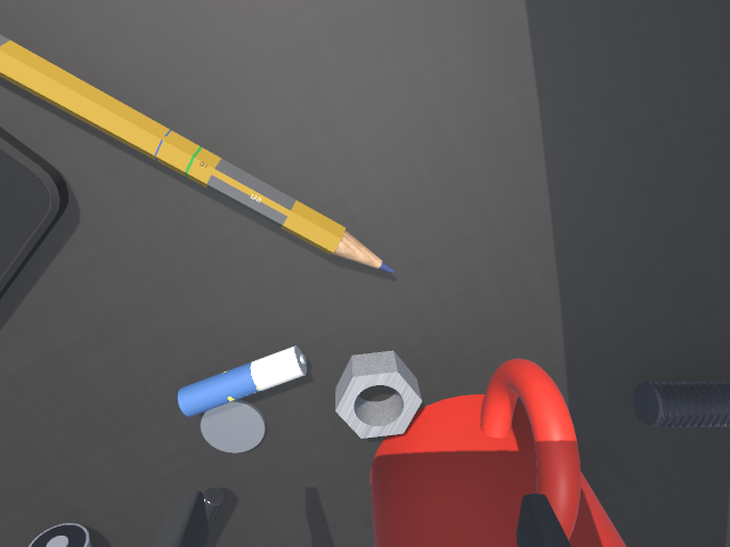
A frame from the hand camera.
Depth estimate for the battery at pixel (242, 381), please. Answer in cm. Round it. Don't use digits.
Sixteen centimetres.
what is distance of the pencil at pixel (178, 153) to the camera
Answer in cm. Round it. Don't use digits.
Fourteen centimetres.
nearer the camera? the mug at pixel (485, 468) or the nut at pixel (380, 411)
The mug.
Where along the depth axis is the coin at pixel (233, 426), counting from the camera, in cm? Round it. Don't use digits.
Eighteen centimetres.
